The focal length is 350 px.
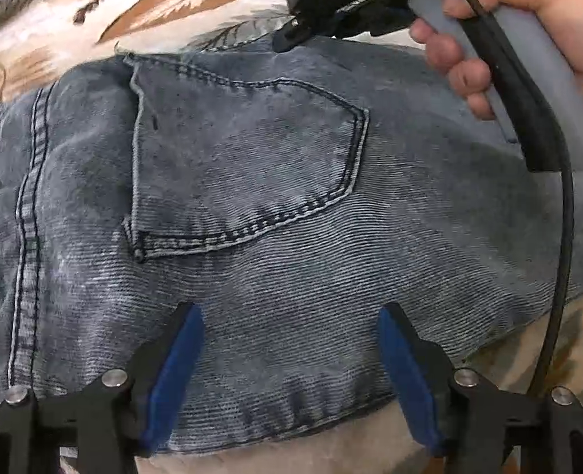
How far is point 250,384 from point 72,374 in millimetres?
68

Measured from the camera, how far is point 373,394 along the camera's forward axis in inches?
4.74

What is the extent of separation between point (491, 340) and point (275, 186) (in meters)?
0.118

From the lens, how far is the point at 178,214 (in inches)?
5.17

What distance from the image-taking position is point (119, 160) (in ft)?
0.438

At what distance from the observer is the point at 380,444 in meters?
0.115

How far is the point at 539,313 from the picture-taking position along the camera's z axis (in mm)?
137

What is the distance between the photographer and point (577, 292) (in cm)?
14.2

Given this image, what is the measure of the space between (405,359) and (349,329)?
0.125 feet

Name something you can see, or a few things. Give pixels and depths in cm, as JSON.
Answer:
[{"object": "leaf-print blanket", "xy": [173, 3], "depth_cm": 29.0}]

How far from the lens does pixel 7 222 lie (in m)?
0.125

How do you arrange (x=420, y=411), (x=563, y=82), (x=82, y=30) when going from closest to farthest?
1. (x=420, y=411)
2. (x=563, y=82)
3. (x=82, y=30)

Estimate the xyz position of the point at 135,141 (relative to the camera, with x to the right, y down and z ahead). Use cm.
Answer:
(-6.7, -4.0, 13.6)

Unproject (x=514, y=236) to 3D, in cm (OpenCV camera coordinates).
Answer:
(11.5, 0.1, 15.5)

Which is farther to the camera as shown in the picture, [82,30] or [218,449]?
[82,30]

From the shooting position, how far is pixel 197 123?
0.157 metres

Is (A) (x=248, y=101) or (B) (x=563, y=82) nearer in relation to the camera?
(B) (x=563, y=82)

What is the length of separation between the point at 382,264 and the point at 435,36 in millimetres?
108
